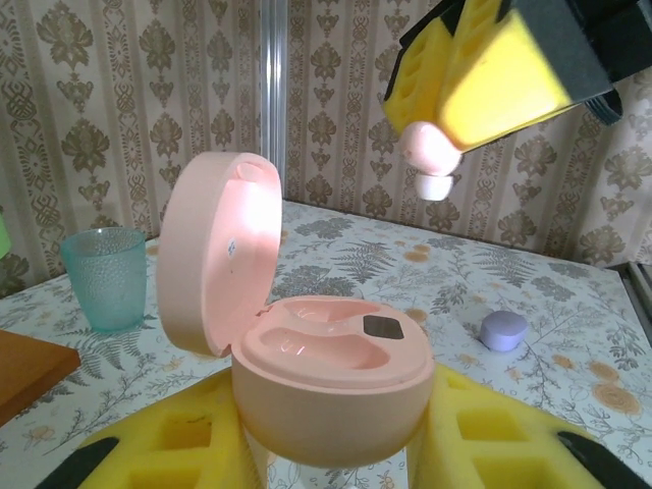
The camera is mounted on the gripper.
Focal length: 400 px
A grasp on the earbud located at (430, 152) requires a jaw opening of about 0.6 in.
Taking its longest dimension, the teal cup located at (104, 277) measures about 4.4 in.
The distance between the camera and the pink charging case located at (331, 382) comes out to 2.4 in.
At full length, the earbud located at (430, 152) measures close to 1.0 in.
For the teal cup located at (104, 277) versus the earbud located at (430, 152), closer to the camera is the earbud.
